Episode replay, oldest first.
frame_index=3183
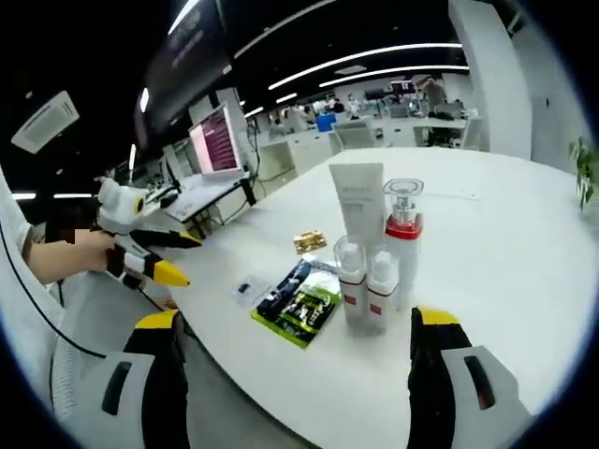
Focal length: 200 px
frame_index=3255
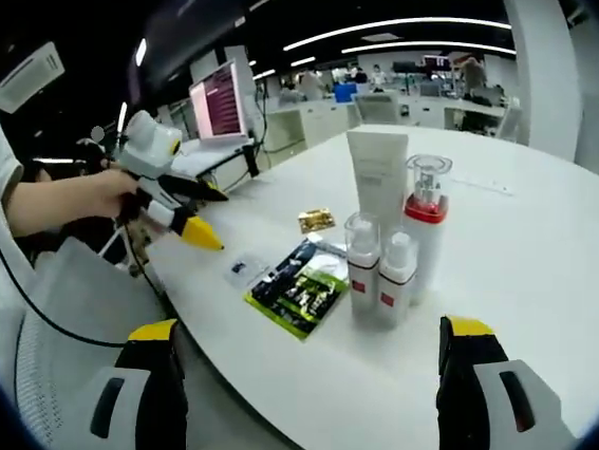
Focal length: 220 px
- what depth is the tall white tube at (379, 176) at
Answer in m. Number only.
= 0.196
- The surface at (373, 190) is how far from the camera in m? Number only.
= 0.208
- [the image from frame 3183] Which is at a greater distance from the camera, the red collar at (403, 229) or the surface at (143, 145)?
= surface at (143, 145)
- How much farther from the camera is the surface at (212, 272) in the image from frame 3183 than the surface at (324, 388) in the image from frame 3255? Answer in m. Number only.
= 0.254
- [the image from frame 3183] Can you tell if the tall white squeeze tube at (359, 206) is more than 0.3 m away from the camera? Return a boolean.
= false
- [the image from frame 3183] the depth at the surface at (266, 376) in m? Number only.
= 0.195
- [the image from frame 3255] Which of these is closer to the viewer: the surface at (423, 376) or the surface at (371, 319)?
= surface at (423, 376)
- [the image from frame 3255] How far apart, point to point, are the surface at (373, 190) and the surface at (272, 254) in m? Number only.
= 0.223
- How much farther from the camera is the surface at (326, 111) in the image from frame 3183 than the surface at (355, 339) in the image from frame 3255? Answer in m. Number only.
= 4.774
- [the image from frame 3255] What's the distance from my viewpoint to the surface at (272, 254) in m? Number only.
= 0.377
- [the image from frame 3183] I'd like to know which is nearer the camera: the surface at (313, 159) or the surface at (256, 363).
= surface at (256, 363)
